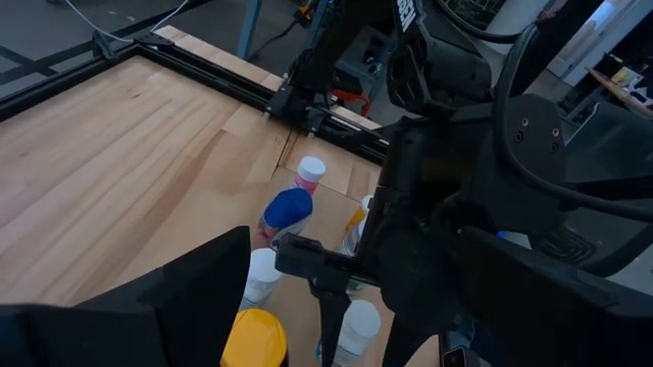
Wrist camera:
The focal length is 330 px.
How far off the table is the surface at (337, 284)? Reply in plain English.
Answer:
It's 8.6 inches up.
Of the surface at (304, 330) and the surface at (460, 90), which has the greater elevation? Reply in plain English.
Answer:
The surface at (460, 90) is higher.
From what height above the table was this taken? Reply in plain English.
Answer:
It's 16.7 inches up.
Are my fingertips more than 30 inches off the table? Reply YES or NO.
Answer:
NO
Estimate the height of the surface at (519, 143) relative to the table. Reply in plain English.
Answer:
Its height is 14.2 inches.
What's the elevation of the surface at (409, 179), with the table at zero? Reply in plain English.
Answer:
It's 11.5 inches up.
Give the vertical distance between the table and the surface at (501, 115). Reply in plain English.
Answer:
Its height is 14.5 inches.
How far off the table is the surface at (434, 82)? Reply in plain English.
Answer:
Its height is 13.7 inches.
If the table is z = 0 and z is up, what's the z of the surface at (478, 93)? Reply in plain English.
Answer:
It's 13.8 inches up.
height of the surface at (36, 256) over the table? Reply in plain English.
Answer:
It's 0.0 inches up.
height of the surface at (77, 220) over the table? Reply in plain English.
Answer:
Its height is 0.0 inches.
